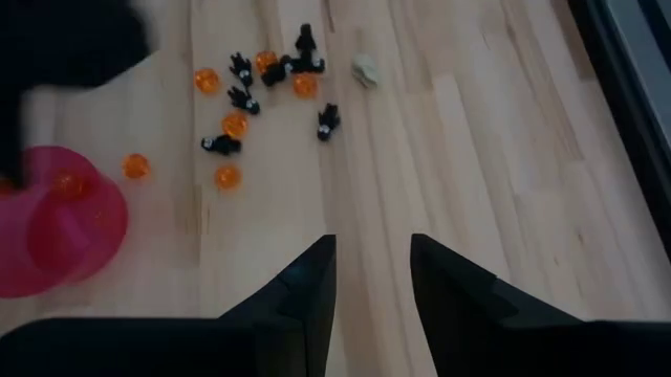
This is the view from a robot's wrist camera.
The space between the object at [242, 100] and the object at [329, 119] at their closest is 5.8 cm.
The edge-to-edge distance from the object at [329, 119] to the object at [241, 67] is 7.7 cm.
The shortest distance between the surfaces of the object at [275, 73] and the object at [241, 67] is 1.2 cm.
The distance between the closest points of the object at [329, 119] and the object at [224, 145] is 7.0 cm.
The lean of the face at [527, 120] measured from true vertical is 90°.
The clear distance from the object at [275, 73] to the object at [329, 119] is 4.8 cm.
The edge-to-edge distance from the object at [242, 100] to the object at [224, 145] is 2.9 cm.
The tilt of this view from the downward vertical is 16°.
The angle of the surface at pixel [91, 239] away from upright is 87°.
